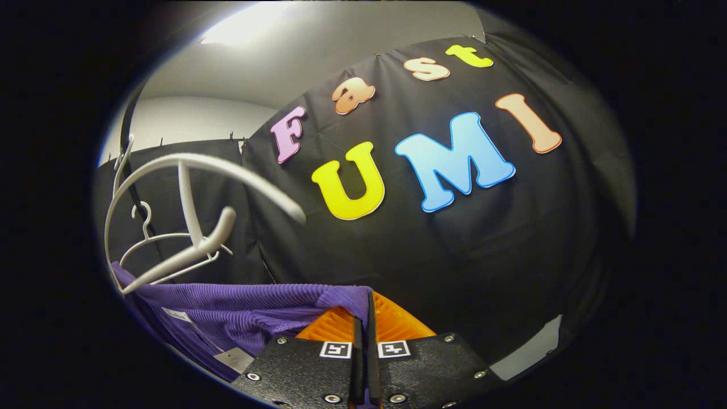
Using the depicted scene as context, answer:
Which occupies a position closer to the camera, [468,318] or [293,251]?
[468,318]

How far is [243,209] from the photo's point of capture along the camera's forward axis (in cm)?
99.9

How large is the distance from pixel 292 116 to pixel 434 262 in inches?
42.56

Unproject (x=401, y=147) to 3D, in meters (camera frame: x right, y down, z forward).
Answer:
(0.127, -0.242, 0.591)

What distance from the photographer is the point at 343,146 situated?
2.356 feet

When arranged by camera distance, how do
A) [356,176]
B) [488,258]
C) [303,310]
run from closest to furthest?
[303,310] → [488,258] → [356,176]

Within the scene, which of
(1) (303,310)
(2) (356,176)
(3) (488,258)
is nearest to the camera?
(1) (303,310)

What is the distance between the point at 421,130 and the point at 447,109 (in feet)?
0.452

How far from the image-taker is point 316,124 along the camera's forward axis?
0.801 meters

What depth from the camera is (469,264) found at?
19.02 inches

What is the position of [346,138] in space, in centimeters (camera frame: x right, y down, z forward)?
(-7.9, -33.7, 71.4)

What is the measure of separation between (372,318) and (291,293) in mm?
64

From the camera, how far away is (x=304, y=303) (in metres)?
0.121

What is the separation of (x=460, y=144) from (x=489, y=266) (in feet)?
1.477

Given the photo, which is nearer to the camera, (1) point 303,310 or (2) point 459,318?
(1) point 303,310

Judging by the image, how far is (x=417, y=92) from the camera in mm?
552

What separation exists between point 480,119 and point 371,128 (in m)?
0.418

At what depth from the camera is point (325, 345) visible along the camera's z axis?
6.3 cm

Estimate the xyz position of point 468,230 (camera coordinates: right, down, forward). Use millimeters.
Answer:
(315, 74, 488)

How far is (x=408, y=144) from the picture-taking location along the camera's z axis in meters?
0.579

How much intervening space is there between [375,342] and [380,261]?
1.868 ft

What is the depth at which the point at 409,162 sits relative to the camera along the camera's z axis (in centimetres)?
58.1

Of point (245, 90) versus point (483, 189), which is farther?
point (245, 90)
